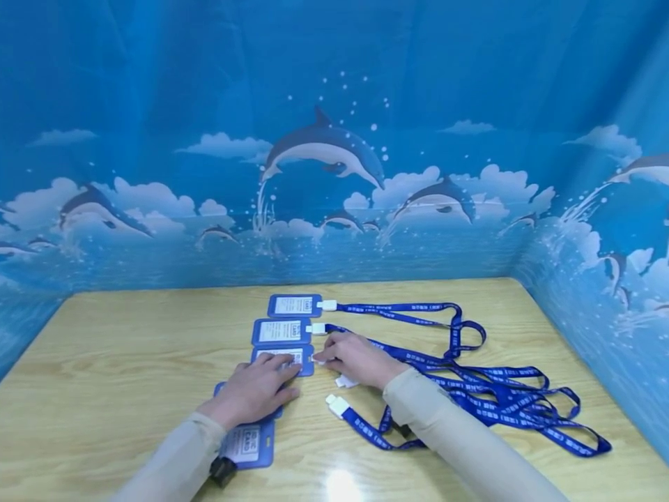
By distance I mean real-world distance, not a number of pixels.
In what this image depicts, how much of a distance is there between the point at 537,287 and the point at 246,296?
25.02 inches

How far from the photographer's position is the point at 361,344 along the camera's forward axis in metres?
0.507

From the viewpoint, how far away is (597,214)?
578 millimetres

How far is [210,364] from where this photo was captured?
22.75 inches

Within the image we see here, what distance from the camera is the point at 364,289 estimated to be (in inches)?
29.10

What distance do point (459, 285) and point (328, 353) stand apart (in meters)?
0.385

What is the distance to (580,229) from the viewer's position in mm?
611

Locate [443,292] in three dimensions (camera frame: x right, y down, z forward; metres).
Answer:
(0.243, 0.104, 0.736)

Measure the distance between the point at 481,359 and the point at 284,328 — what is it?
37.0cm

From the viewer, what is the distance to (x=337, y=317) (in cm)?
67.3

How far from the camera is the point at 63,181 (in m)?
0.513

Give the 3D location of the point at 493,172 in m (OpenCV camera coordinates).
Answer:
(0.269, -0.146, 0.557)

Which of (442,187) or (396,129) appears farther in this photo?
(442,187)

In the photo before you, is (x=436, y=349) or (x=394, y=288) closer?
(x=436, y=349)

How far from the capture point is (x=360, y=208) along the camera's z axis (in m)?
0.585

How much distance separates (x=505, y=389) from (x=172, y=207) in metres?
0.647

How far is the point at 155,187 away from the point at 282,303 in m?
0.339

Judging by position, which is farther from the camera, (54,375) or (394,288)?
(394,288)

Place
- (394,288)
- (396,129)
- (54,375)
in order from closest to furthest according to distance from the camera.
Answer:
(396,129) → (54,375) → (394,288)

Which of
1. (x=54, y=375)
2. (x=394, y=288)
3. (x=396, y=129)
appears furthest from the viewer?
(x=394, y=288)

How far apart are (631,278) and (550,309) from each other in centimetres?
22.0

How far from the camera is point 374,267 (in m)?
0.713

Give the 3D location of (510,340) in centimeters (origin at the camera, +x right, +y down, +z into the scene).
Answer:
(33.8, 19.1, 63.3)
